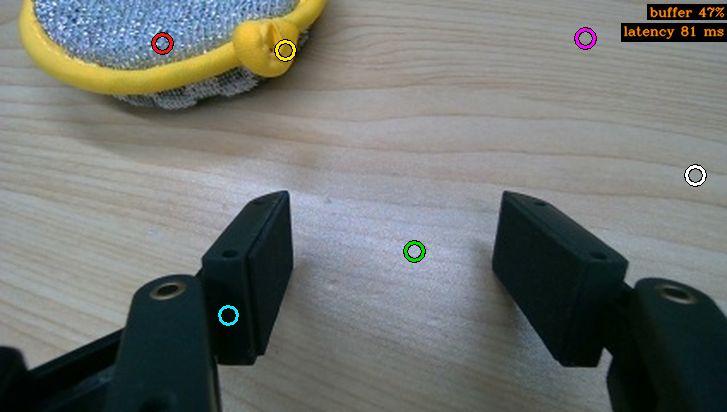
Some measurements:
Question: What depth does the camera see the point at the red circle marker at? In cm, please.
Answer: 11.5 centimetres

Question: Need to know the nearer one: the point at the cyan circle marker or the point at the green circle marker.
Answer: The point at the cyan circle marker

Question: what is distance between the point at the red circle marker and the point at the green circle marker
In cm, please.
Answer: 10.0 centimetres

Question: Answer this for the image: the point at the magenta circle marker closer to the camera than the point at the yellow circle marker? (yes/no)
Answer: No

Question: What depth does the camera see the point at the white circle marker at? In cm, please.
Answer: 11.9 centimetres

